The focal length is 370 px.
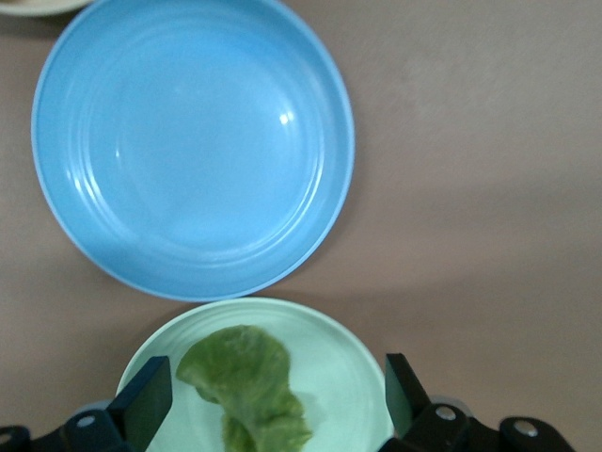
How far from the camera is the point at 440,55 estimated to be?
24.1cm

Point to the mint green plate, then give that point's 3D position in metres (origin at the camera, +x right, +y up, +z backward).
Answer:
[348,378], at (0.034, -0.112, -0.271)

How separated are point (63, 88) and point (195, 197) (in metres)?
0.102

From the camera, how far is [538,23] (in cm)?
23.8

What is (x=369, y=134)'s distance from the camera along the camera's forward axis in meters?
0.248

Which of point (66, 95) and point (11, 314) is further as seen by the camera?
point (11, 314)

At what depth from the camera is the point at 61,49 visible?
216 millimetres

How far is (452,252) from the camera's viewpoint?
263mm

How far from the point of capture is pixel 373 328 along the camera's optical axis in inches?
10.69

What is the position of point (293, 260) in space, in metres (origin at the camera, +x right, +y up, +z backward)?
(-0.006, -0.021, -0.238)

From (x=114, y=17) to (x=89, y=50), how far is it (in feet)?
0.083

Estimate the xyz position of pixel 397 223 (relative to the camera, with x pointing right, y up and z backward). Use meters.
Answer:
(0.067, 0.003, -0.259)

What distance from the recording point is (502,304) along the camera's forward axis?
10.63 inches

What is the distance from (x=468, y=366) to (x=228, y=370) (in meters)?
0.182

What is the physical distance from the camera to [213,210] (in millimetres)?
252

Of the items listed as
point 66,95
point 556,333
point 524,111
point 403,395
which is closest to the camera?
point 403,395

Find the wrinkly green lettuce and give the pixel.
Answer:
(249, 386)

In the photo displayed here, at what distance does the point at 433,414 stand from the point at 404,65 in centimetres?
21.4

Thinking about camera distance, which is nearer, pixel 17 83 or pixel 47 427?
pixel 17 83
